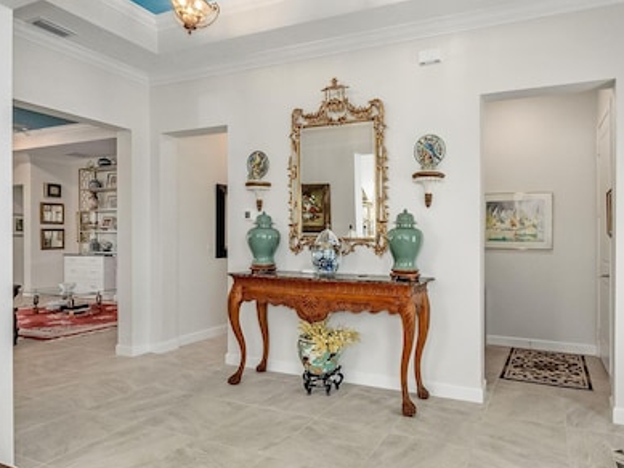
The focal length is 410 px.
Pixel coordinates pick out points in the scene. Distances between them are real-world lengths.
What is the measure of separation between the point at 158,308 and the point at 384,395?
9.32 feet

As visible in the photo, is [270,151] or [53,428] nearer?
[53,428]

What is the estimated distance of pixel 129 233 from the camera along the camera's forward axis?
4.89m

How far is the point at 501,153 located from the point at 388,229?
7.01 feet

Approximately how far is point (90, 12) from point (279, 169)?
1.87 meters

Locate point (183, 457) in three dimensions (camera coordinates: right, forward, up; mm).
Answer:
(-700, 2530, -1285)

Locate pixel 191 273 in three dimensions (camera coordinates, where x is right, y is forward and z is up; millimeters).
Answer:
(-1384, 5365, -482)

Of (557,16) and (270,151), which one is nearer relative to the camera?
(557,16)

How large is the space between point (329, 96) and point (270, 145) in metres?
0.73

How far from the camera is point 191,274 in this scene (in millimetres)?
5364

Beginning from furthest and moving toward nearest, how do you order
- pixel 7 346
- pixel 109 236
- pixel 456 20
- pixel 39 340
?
1. pixel 109 236
2. pixel 39 340
3. pixel 456 20
4. pixel 7 346

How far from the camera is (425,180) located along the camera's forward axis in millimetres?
3123

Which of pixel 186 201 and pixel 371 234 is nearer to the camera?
pixel 371 234

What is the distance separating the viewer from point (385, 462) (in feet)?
7.42

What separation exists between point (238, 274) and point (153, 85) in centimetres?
249

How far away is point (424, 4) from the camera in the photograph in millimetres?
2895

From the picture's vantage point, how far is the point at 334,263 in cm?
346

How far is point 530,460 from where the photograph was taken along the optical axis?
2.12 metres

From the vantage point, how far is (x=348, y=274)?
11.4 feet

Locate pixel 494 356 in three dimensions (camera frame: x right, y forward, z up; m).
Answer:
(1.93, 4.04, -1.29)

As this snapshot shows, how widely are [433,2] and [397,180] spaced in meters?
1.31

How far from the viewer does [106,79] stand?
14.9ft

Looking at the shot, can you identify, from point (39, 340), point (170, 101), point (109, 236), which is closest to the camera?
point (170, 101)
